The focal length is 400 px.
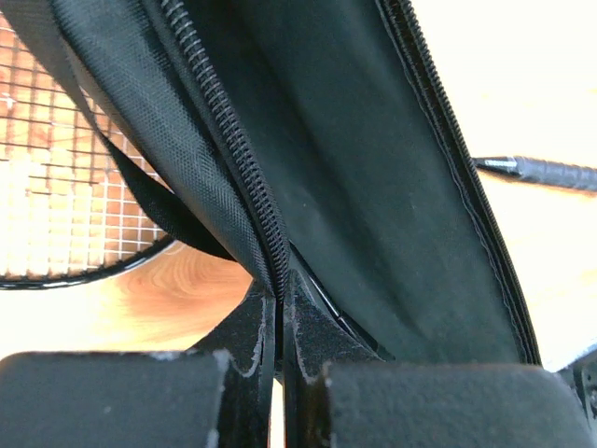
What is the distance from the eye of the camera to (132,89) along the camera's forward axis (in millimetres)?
85

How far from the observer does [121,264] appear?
22.4cm

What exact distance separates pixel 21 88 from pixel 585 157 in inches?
19.73

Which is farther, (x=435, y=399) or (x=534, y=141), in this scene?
(x=534, y=141)

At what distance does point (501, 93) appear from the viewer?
1.232ft

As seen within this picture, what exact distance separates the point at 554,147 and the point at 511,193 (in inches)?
3.20

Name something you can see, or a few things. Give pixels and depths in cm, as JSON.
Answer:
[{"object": "black handle", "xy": [572, 174], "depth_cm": 38.6}]

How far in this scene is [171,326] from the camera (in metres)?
0.238

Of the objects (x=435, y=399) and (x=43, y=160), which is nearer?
(x=435, y=399)

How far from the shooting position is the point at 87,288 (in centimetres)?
21.9

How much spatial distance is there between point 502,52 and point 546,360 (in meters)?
0.296

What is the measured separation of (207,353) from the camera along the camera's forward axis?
0.034 metres

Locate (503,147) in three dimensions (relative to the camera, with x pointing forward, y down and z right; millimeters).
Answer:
(375, -70, 187)

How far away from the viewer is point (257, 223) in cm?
10.0

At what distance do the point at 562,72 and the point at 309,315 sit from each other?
45.2 centimetres

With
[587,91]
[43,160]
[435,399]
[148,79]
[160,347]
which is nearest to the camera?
[435,399]

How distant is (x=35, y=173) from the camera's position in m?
0.205

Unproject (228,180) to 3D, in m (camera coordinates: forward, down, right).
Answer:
(0.097, -0.010, -0.017)
